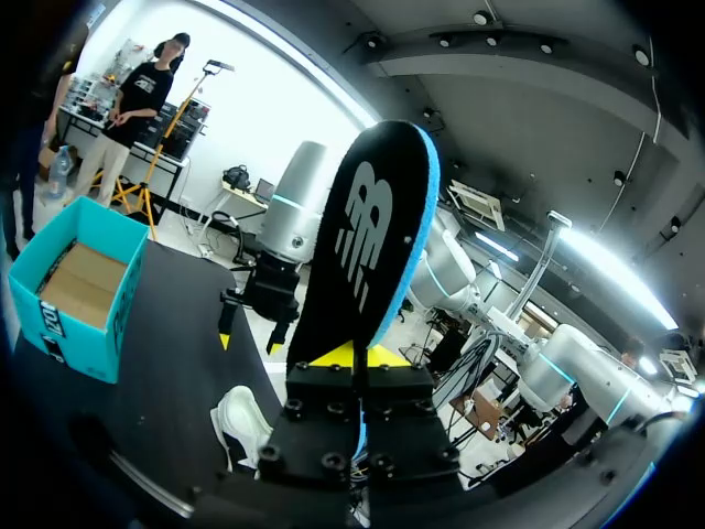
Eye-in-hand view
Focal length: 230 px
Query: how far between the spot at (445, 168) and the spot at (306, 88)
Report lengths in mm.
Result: Approx. 3571 mm.
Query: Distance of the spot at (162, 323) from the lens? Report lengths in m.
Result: Approx. 0.420 m.
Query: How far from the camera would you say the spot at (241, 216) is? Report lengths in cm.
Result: Approx. 311.3 cm.
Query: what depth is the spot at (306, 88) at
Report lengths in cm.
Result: Approx. 258.8 cm.
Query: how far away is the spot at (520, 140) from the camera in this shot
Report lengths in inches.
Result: Approx. 96.6 in.
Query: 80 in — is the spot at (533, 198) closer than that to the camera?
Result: No.
